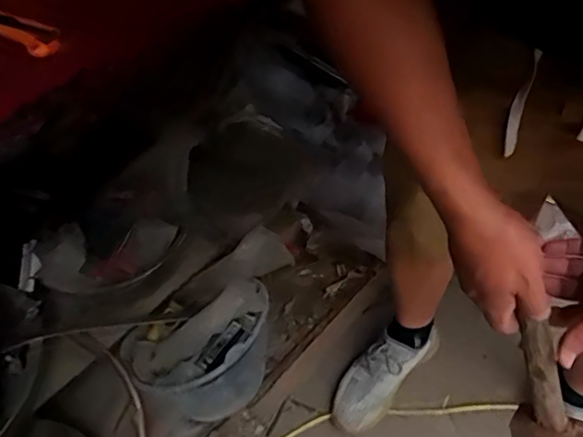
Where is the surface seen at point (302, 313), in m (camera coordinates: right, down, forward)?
(0.030, 0.214, 1.277)

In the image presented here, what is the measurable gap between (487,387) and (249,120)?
0.83 meters

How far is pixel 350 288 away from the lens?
1.30 meters

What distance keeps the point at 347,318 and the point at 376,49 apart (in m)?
0.92

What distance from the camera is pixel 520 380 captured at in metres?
1.10

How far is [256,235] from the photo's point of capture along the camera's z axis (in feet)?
3.58

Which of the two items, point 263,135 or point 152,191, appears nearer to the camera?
point 152,191

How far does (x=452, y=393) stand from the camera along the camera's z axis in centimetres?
111.3

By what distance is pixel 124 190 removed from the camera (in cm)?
106.8

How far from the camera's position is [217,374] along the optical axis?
1.01 m

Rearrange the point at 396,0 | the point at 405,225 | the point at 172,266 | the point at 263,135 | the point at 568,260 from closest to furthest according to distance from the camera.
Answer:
the point at 396,0, the point at 568,260, the point at 405,225, the point at 172,266, the point at 263,135

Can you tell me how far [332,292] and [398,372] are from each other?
280 mm

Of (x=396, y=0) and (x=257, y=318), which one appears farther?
(x=257, y=318)

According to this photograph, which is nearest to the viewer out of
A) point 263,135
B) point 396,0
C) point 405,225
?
point 396,0

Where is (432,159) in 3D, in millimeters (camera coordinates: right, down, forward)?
(115, -49, 429)

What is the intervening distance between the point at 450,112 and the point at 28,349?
0.85m

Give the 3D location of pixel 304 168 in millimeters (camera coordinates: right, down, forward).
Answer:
(38, -131, 1391)

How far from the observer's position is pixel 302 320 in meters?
1.27

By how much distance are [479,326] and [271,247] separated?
478 millimetres

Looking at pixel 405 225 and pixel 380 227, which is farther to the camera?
pixel 380 227

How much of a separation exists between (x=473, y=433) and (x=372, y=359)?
0.799 feet

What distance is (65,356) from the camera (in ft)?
3.37

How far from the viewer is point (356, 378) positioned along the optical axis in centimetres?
109.6
